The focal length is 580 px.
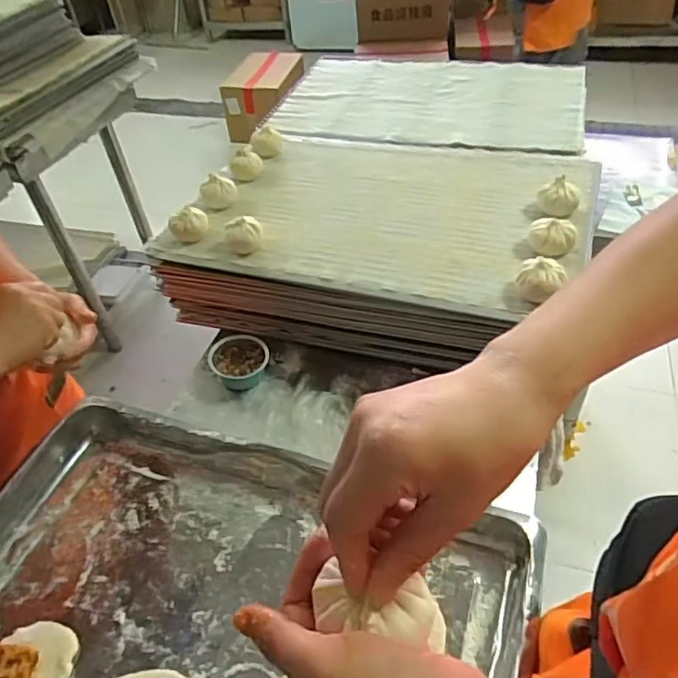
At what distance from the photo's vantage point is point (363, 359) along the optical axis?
84.4 centimetres

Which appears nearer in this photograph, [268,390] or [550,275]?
[550,275]

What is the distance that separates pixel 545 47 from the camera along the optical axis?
213.5cm

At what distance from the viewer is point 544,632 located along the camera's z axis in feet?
1.619

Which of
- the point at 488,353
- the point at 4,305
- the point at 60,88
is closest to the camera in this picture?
the point at 488,353

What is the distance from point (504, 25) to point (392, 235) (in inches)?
86.33

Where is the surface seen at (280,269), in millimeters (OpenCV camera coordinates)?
(-79, -94, 789)

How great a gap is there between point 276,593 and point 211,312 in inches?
17.02

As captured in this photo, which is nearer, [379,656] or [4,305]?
[379,656]

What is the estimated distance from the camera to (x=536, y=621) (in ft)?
1.706

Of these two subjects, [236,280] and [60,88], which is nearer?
[236,280]

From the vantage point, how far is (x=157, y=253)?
2.749 feet

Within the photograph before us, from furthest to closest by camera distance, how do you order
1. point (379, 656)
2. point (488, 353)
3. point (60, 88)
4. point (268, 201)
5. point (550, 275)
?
point (60, 88)
point (268, 201)
point (550, 275)
point (488, 353)
point (379, 656)

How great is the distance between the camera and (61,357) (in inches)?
24.18

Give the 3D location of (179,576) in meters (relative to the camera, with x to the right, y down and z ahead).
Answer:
(-0.170, 0.254, 0.621)

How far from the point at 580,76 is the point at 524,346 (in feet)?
3.576

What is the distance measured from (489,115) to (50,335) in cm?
85.1

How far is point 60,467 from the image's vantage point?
720mm

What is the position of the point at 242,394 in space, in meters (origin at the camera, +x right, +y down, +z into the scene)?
(-0.134, 0.077, 0.806)

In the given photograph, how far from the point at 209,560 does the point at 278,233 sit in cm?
45.1

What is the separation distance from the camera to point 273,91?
8.870 feet

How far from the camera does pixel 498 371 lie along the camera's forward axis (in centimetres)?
27.3

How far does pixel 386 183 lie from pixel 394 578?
0.743 meters
